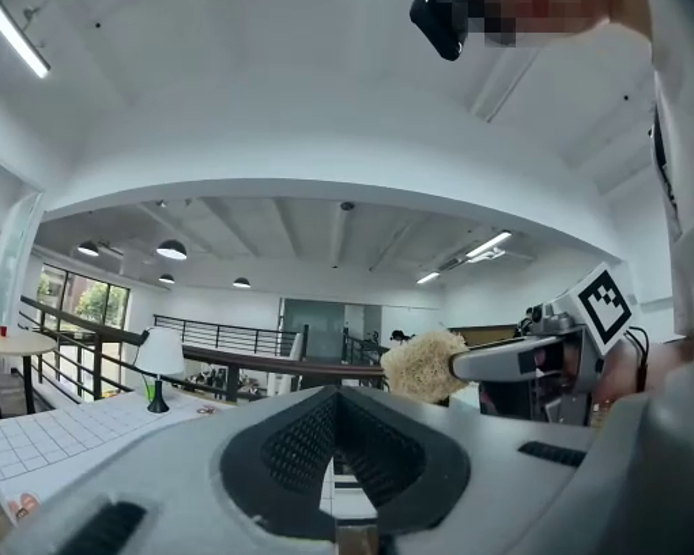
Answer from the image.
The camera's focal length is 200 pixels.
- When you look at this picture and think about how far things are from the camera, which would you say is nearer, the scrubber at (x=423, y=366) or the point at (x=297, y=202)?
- Closer: the scrubber at (x=423, y=366)
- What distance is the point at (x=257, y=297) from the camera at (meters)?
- Approximately 5.803 meters.
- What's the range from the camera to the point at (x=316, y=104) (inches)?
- Maybe 59.4 inches.
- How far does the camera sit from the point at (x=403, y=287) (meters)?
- That's 6.172 meters.
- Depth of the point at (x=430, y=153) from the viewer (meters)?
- I'd estimate 1.520 meters.
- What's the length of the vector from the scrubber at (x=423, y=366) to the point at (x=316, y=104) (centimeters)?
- Estimated: 212.3 centimeters.
